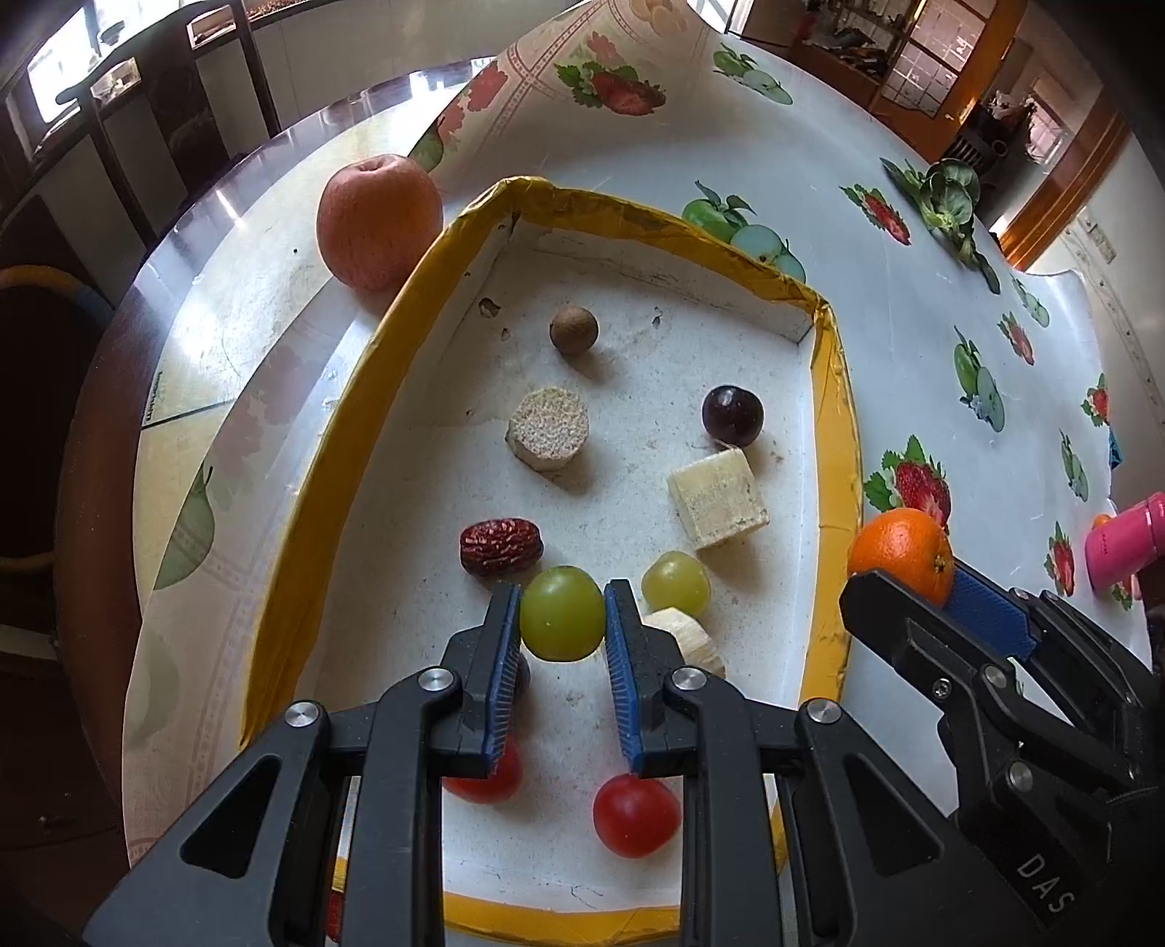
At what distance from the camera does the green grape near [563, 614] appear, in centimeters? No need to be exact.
11 cm
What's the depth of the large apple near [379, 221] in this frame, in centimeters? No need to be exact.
17 cm
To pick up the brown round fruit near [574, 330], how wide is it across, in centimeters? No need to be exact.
2 cm
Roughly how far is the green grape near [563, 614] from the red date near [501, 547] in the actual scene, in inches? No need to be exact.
2 in
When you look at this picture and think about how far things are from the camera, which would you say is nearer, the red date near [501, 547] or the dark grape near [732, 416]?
The red date
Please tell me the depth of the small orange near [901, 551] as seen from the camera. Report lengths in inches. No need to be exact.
4 in
